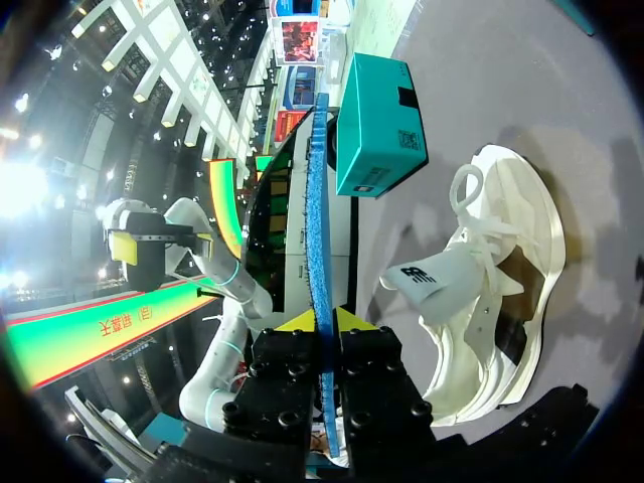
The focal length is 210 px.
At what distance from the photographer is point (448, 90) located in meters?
0.27

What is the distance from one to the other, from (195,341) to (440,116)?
7.84 meters

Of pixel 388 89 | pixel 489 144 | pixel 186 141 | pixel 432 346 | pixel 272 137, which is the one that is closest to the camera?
pixel 489 144

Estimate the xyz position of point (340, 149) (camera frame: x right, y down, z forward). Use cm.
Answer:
(5.9, -29.5, 72.1)

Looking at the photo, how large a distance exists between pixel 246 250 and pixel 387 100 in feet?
8.02

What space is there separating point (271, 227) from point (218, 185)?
4.49 metres

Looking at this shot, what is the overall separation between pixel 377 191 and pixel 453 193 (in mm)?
506

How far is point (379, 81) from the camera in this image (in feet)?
1.24

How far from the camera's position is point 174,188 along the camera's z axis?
16.355 ft

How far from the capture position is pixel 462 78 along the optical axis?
219 millimetres

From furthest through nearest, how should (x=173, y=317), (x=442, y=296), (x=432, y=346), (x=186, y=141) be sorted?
(x=186, y=141)
(x=173, y=317)
(x=432, y=346)
(x=442, y=296)

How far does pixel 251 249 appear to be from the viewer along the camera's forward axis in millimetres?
2566

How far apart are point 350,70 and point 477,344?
0.62m

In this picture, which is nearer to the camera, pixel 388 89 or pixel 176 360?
pixel 388 89

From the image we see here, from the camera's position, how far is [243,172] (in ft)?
21.21

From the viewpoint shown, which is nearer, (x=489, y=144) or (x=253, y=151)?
(x=489, y=144)

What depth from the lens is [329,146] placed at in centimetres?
265.5

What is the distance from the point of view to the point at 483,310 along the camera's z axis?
114 millimetres

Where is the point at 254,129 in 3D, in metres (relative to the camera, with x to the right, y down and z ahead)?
(-2.444, -3.588, 6.558)

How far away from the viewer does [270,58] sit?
20.253 ft

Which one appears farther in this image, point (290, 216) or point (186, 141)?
point (186, 141)

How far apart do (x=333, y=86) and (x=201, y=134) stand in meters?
4.47

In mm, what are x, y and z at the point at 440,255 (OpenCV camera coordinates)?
(90, 18, 148)
